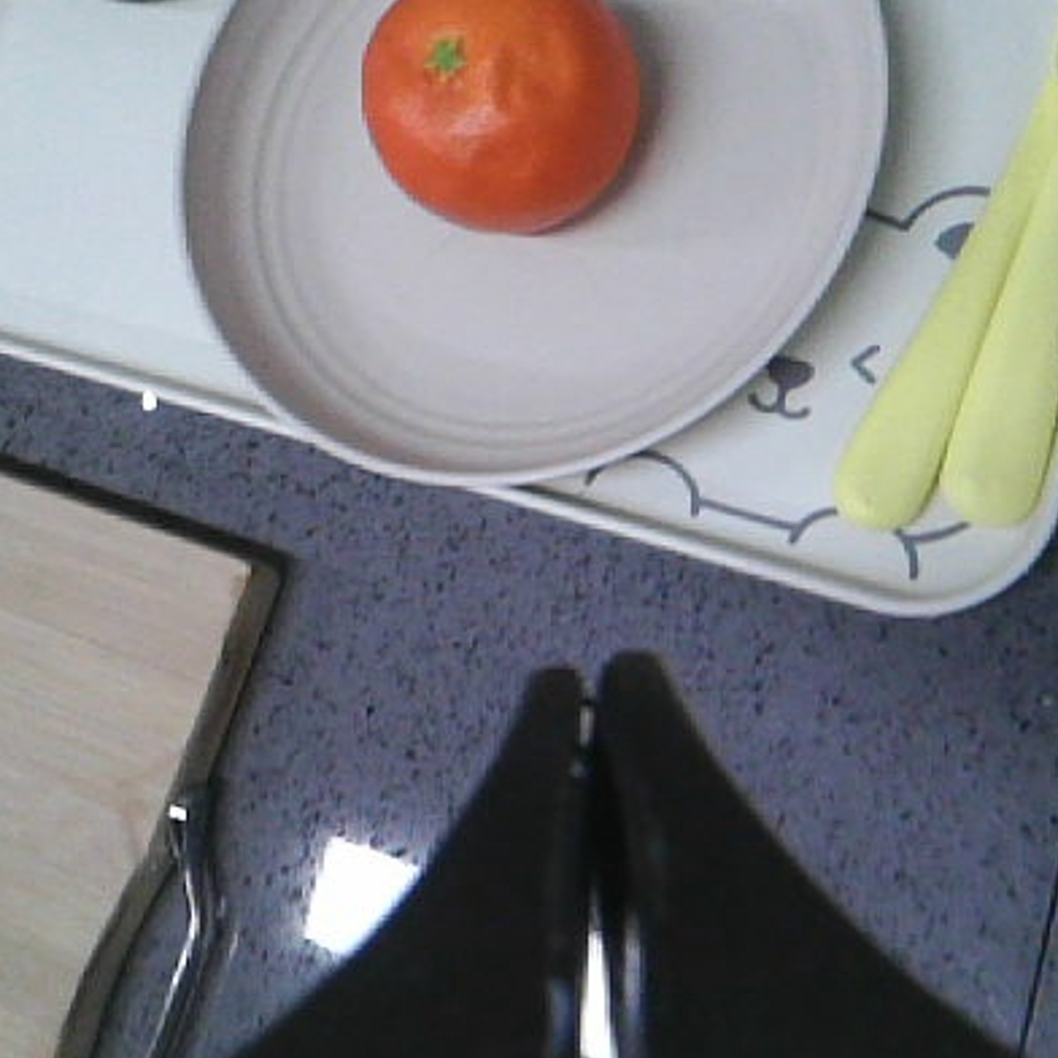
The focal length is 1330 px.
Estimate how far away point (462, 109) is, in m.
0.318
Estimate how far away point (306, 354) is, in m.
0.371
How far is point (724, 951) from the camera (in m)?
0.071
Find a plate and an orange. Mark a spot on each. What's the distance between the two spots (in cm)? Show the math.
Plate: at (443, 352), depth ≈ 36.8 cm
Orange: at (497, 68), depth ≈ 31.5 cm
Gap in the image plane ≈ 6.8 cm
Depth gap = 36.8 - 31.5 = 5.3 cm
Straight-line distance = sqrt(gap in the image plane^2 + depth gap^2) = sqrt(6.8^2 + 5.3^2) = 8.6 cm
